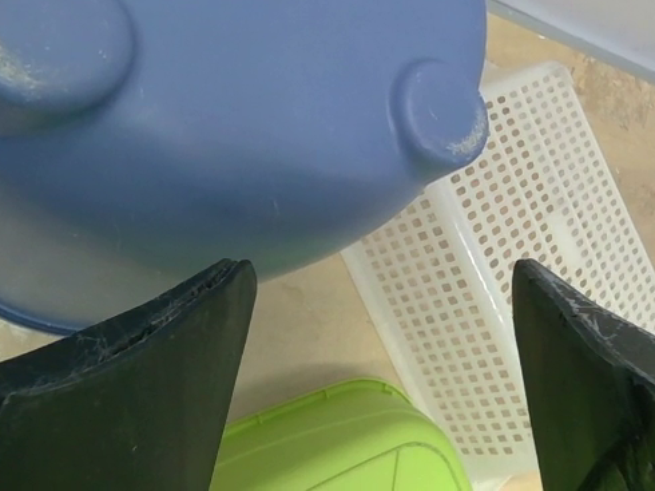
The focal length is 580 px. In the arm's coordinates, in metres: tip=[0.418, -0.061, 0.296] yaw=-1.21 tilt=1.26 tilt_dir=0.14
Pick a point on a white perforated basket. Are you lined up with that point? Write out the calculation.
White perforated basket: at (530, 204)
Spot straight below the gripper: (356, 276)
Offset right in the picture: about 0.242 m
Offset up in the picture: about 0.103 m
Picture right, in the arm's axes = (cos(yaw), sin(yaw)) = (cos(-1.21), sin(-1.21)) = (0.353, -0.936)
Picture up, in the arm's axes = (-sin(yaw), cos(yaw)) = (0.936, 0.353)
Move = offset right * picture right + offset up * picture up = 0.242 * (0.353, -0.936) + 0.103 * (0.936, 0.353) = (0.182, -0.190) m
New position = tip + move = (0.418, -0.061) + (0.182, -0.190) = (0.600, -0.251) m
Length of the move = sqrt(0.182^2 + (-0.190)^2) = 0.263 m
Lined up (within 0.02 m)? 0.263 >= 0.02, so no
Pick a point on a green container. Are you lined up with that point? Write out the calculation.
Green container: at (345, 438)
Spot straight below the gripper: (356, 276)
Offset right in the picture: about 0.107 m
Offset up in the picture: about -0.060 m
Picture right, in the arm's axes = (cos(yaw), sin(yaw)) = (cos(-1.21), sin(-1.21)) = (0.353, -0.936)
Picture up, in the arm's axes = (-sin(yaw), cos(yaw)) = (0.936, 0.353)
Move = offset right * picture right + offset up * picture up = 0.107 * (0.353, -0.936) + (-0.060) * (0.936, 0.353) = (-0.018, -0.121) m
New position = tip + move = (0.418, -0.061) + (-0.018, -0.121) = (0.400, -0.182) m
Length of the move = sqrt((-0.018)^2 + (-0.121)^2) = 0.122 m
Lined up (within 0.02 m)? 0.122 >= 0.02, so no
